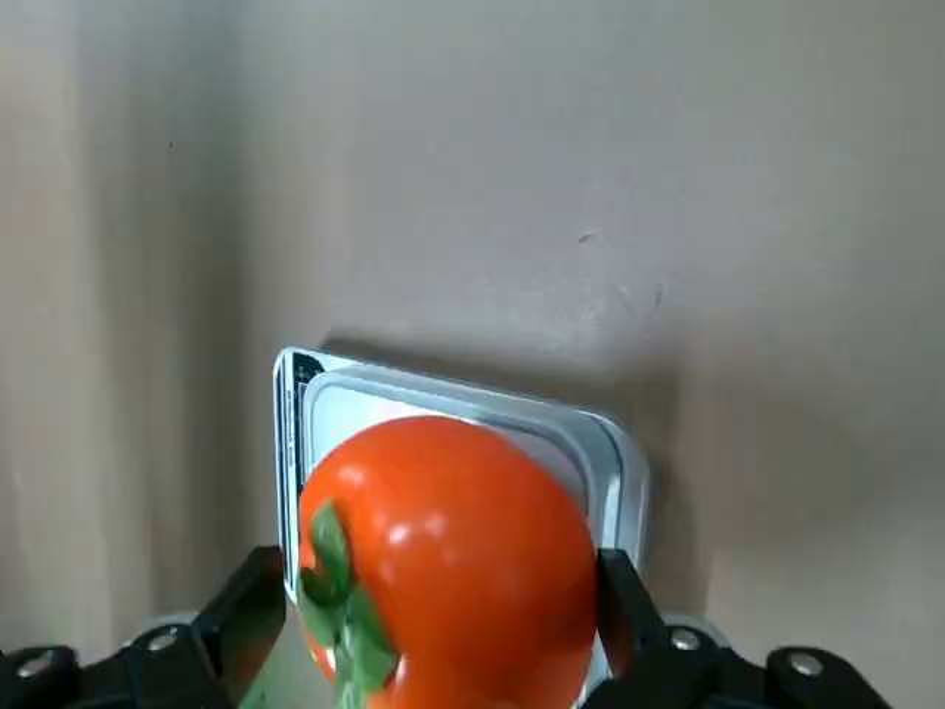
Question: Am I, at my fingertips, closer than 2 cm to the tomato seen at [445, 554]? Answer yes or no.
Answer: No

